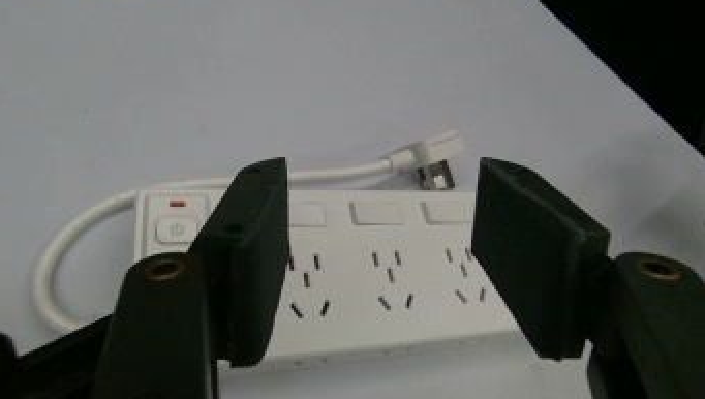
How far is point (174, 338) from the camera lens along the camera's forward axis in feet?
0.20

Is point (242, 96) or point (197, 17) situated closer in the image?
point (242, 96)

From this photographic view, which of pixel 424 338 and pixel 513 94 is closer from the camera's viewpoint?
pixel 424 338

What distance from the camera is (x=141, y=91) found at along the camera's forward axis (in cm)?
27.0

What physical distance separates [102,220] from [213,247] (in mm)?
176

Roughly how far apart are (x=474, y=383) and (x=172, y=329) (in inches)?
8.34

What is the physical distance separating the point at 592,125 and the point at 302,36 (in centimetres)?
26.8

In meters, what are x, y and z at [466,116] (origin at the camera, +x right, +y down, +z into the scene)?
(0.089, -0.065, 0.351)

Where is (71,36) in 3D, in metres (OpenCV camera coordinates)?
(-0.175, -0.102, 0.275)

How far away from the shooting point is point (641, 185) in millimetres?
380

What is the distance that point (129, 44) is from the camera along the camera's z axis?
0.29m

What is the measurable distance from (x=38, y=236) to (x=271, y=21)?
218 millimetres

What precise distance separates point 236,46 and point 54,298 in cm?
19.7

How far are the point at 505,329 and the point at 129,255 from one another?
192 millimetres

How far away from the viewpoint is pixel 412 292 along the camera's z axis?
0.736 feet

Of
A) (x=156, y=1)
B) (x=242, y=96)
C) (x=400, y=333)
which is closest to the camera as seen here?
(x=400, y=333)

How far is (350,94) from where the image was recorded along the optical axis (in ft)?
1.06

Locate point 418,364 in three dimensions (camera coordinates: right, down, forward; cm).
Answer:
(3.4, 8.5, 23.3)

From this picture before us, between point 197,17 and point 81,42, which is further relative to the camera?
point 197,17

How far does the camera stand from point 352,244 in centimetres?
22.8

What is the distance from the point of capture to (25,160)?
8.92 inches

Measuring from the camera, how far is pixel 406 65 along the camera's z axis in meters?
0.36

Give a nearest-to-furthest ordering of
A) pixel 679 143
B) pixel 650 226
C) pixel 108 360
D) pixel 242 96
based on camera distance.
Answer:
pixel 108 360, pixel 242 96, pixel 650 226, pixel 679 143
